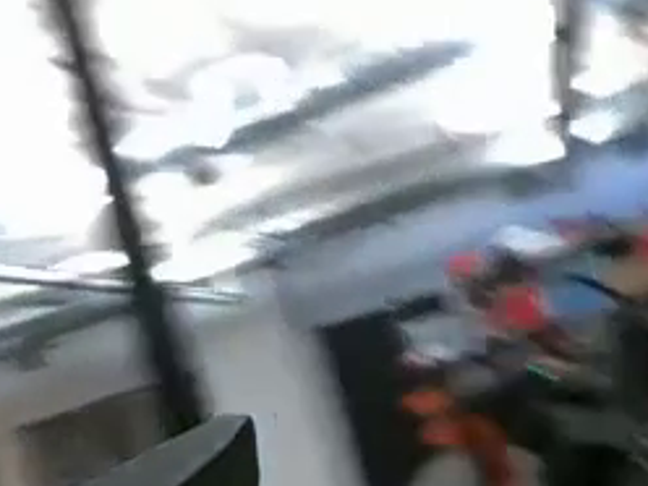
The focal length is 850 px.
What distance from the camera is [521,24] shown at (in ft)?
12.807

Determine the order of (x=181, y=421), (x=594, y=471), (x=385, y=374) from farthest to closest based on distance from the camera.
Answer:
(x=385, y=374), (x=181, y=421), (x=594, y=471)

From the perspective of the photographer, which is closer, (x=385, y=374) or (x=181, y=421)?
(x=181, y=421)

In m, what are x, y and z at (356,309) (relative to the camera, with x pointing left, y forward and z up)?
(-0.200, 4.765, -0.378)

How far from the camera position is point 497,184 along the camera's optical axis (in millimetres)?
4550

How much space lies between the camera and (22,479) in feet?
15.661

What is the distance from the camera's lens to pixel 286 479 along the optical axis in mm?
4761

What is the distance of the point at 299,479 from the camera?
186.15 inches

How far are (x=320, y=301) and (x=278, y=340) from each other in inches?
13.22

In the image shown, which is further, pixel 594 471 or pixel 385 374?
pixel 385 374

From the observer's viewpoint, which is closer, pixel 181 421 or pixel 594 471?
pixel 594 471

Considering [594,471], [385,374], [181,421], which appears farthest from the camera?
[385,374]

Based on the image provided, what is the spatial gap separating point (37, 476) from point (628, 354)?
176.73 inches

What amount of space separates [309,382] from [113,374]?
1056 millimetres

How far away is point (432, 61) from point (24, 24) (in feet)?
5.828

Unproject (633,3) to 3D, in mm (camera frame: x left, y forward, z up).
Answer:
(-1413, 3750, 1091)

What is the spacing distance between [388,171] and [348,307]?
790 millimetres

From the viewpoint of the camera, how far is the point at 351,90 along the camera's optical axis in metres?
4.196

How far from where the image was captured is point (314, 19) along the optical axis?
3.734m

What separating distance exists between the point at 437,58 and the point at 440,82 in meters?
0.175

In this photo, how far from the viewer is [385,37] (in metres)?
3.891

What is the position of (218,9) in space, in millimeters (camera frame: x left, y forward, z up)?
(408, 3605, 944)

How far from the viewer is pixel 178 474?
0.088 metres
